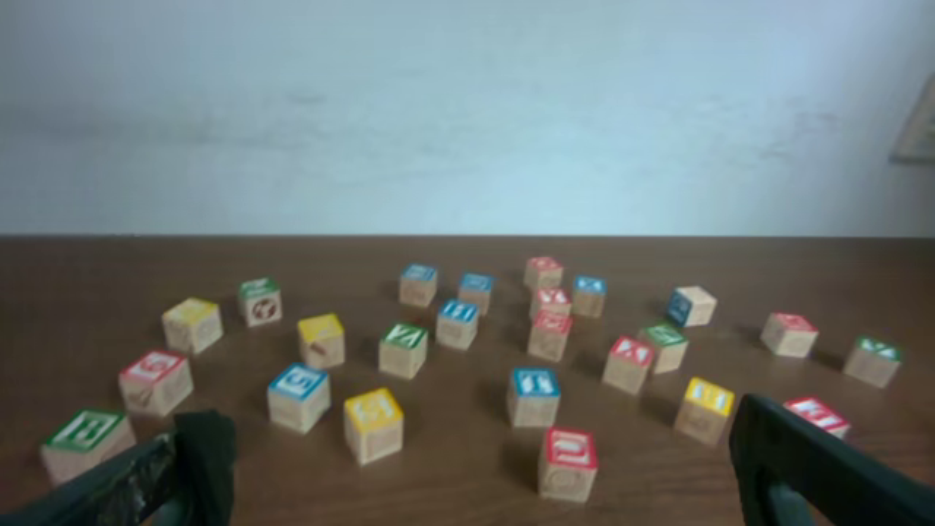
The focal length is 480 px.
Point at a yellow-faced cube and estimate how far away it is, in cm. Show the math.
Location: (193, 328)
Opposite edges: (187, 300), (197, 352)
Size in pixels = sqrt((197 - 187)**2 + (352 - 300)**2) = 53 px
Real size ~ 4.5 cm
Distance = focal length * real size / size in pixels = 480 * 4.5 / 53 = 40.8 cm
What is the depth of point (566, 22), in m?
0.560
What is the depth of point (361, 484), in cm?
29.6
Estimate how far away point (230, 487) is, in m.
0.095
